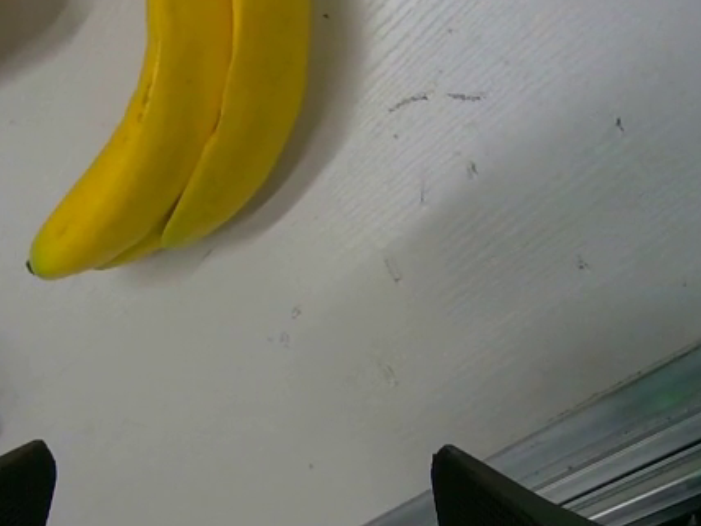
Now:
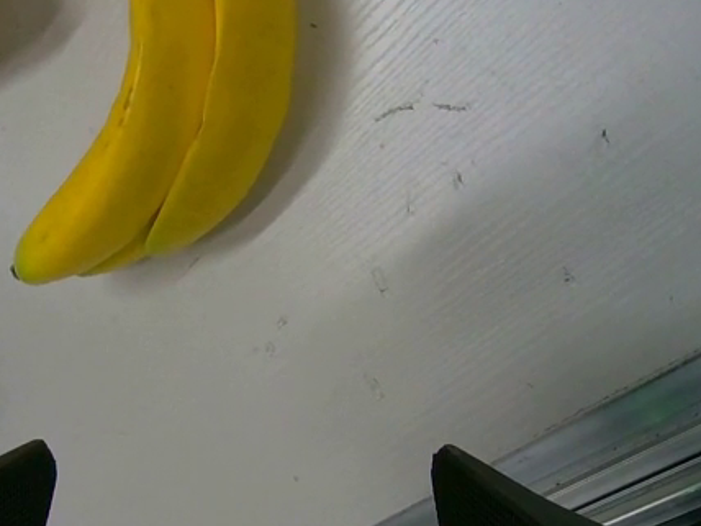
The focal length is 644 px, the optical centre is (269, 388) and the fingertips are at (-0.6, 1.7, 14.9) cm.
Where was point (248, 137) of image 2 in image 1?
[265, 130]
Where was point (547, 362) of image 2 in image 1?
[561, 349]
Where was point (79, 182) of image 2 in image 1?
[97, 177]
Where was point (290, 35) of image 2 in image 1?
[305, 27]
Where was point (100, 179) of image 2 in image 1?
[120, 173]
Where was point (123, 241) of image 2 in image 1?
[140, 234]
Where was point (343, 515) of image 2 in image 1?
[358, 500]
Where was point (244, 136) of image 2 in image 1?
[261, 129]
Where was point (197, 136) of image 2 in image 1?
[215, 130]
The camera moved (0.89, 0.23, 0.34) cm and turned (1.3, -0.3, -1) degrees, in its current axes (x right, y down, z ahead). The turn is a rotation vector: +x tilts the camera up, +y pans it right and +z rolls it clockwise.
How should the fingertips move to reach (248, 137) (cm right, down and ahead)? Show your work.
In image 1: (265, 130)
Lens distortion: small
With the camera's turn undone = (265, 130) rotated by (-1.3, 0.3, 1) degrees = (273, 147)
Parallax in x = 273 - 248 = 25 px
Pixels from centre = 273 - 269 = 4 px
Depth = (focal length * move right - pixels from centre * move ahead) / parallax = (644 * 0.89 - 4 * 0.34) / 25 = (573.16 - 1.36) / 25 = 571.8 / 25 = 22.9 cm
Right of the camera = (x - centre x) * depth / focal length = (248 - 269) * 22.9 / 644 = -0.7 cm
Down from the camera = (y - centre y) * depth / focal length = (137 - 388) * 22.9 / 644 = -8.9 cm
From the fingertips = (right, down, depth) - fingertips = (-0.7, -8.9, 22.9) - (-0.6, 1.7, 14.9) = (-0.1, -10.6, 8.0) cm
Would the fingertips close on that exact spot? no
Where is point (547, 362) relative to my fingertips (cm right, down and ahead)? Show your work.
In image 1: (561, 349)
Lens distortion: small
With the camera's turn undone = (561, 349) rotated by (-1.3, 0.3, 1) degrees = (565, 369)
Parallax in x = 565 - 547 = 18 px
Pixels from centre = 565 - 269 = 296 px
Depth = (focal length * move right - pixels from centre * move ahead) / parallax = (644 * 0.89 - 296 * 0.34) / 18 = (573.16 - 100.64) / 18 = 472.52 / 18 = 26.3 cm
Right of the camera = (x - centre x) * depth / focal length = (547 - 269) * 26.3 / 644 = 11.4 cm
Down from the camera = (y - centre y) * depth / focal length = (362 - 388) * 26.3 / 644 = -1.1 cm
From the fingertips = (right, down, depth) - fingertips = (11.4, -1.1, 26.3) - (-0.6, 1.7, 14.9) = (12.0, -2.8, 11.4) cm
Would the fingertips close on that exact spot? no
